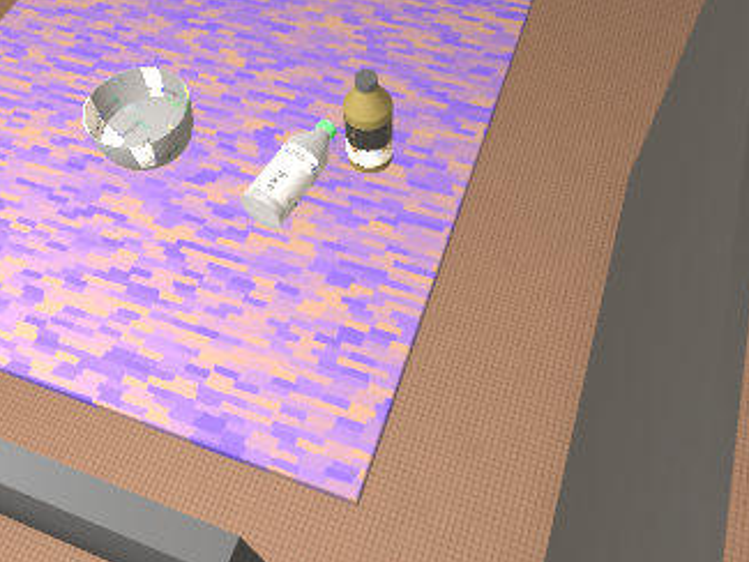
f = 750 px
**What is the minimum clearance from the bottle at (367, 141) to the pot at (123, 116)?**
9.1 inches

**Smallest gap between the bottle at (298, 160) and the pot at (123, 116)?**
5.6 inches

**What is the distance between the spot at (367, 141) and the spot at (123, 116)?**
15.8 inches

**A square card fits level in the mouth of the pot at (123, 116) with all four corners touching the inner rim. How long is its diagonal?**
6.0 inches

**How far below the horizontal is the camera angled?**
62°

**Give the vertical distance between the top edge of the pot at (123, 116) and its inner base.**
2.3 inches

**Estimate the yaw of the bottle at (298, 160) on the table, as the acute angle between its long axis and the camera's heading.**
34°

